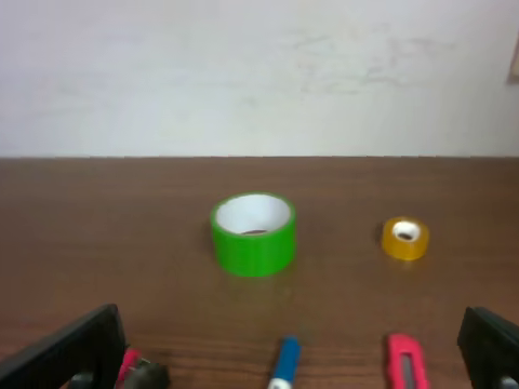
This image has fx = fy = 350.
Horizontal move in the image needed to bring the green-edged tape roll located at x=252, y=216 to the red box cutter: right.
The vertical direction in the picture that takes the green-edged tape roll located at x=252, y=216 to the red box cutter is down.
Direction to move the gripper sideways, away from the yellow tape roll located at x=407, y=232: left.
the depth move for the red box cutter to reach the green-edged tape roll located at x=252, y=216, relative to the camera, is farther
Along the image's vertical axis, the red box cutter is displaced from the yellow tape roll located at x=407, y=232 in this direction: down.
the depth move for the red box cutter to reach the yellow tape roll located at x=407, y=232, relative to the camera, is farther
